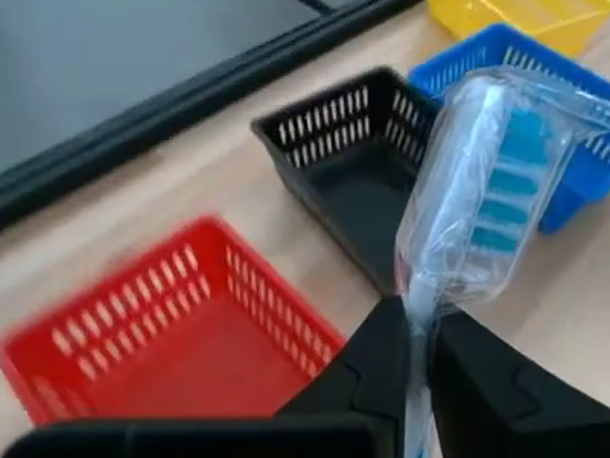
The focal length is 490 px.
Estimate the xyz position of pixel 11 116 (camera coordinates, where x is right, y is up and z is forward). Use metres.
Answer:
(-0.905, 0.350, 1.672)

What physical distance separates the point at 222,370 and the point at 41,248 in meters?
0.147

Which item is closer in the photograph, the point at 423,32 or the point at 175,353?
the point at 175,353

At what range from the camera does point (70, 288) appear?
0.313 metres

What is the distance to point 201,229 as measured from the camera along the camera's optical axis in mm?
266

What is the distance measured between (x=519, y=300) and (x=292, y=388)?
0.489ft

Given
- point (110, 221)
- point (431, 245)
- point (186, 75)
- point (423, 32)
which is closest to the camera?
point (431, 245)

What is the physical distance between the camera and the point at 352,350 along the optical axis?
7.9cm

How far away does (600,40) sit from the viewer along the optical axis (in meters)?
0.460

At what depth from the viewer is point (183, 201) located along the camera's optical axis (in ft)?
1.148

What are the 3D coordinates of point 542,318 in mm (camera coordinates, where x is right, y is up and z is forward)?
(146, -55, 285)

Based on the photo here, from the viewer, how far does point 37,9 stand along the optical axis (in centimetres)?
203.3

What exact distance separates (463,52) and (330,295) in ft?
0.695

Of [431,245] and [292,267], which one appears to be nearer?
[431,245]

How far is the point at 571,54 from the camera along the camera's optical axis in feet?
1.399

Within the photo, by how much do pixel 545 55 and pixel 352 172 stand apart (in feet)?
0.575

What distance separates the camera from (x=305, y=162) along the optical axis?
358mm
